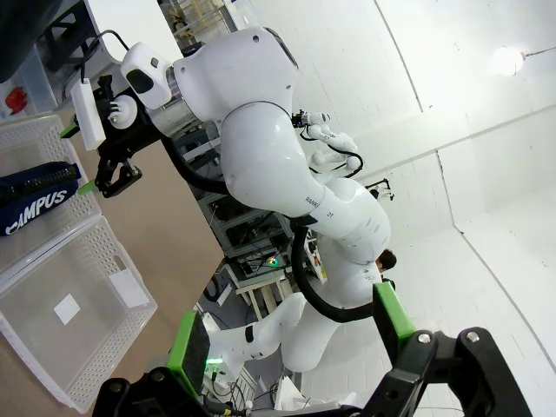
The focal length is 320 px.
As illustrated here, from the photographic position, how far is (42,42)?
134.0 cm

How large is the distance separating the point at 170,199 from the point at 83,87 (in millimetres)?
642

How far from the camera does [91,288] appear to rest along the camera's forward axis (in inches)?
20.25

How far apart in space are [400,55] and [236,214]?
116.24 inches

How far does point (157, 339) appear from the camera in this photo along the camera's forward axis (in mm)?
635

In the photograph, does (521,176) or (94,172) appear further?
(521,176)

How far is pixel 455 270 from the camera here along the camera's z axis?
344.4cm

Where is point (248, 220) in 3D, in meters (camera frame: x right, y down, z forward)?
(-0.256, 0.055, 2.575)

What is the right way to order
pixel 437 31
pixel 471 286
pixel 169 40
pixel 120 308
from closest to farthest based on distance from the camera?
pixel 120 308, pixel 169 40, pixel 471 286, pixel 437 31

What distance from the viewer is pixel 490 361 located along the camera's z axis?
7.6cm

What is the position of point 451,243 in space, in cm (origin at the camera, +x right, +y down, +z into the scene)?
(242.0, 42.6, 400.5)

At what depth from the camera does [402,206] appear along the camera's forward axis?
434.8 cm

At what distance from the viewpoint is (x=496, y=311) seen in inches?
98.29

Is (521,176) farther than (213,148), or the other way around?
(521,176)

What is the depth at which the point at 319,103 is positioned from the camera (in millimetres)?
3950

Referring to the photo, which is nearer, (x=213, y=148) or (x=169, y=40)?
(x=169, y=40)

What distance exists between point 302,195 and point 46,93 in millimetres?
1632

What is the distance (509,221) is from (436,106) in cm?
193.6

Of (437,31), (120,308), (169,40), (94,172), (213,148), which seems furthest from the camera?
(437,31)

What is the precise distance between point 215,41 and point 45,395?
0.560 meters

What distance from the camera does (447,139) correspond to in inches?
152.16

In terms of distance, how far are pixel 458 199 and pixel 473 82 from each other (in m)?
1.716

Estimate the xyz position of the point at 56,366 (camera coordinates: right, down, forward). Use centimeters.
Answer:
(-36.2, 24.7, 37.5)
